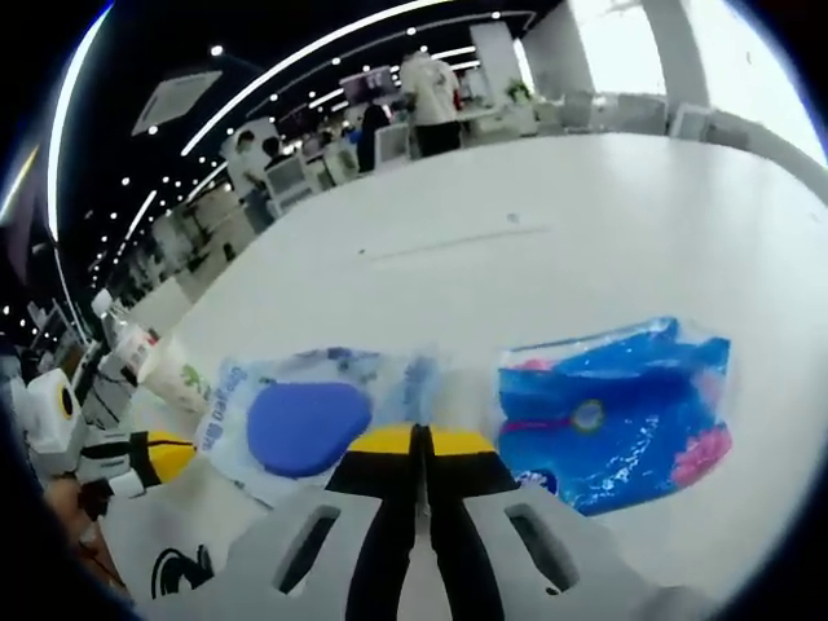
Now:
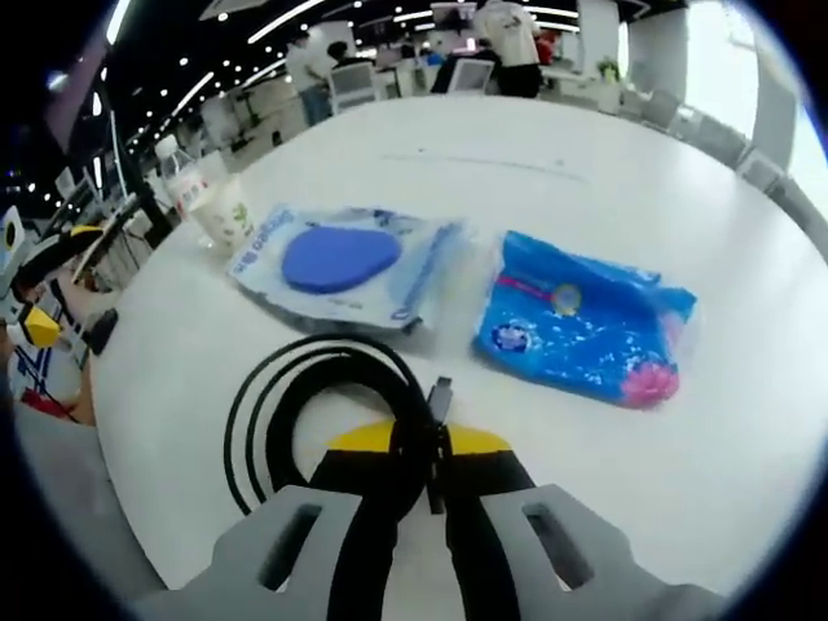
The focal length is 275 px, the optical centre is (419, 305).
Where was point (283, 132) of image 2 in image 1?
[234, 244]
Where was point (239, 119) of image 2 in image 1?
[190, 236]
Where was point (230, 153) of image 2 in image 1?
[189, 274]
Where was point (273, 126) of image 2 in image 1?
[223, 238]
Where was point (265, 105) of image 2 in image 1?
[212, 218]
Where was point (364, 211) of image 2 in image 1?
[316, 353]
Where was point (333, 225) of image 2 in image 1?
[289, 380]
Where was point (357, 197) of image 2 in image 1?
[308, 332]
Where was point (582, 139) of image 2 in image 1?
[523, 177]
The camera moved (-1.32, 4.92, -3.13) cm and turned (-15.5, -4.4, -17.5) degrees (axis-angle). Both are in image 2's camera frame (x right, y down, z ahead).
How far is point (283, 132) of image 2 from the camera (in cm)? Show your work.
In image 1: (234, 244)
Lens distortion: too large to triangulate
Depth ≈ 341.8 cm
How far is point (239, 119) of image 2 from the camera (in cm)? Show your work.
In image 1: (190, 236)
Lens distortion: too large to triangulate
Depth ≈ 309.4 cm
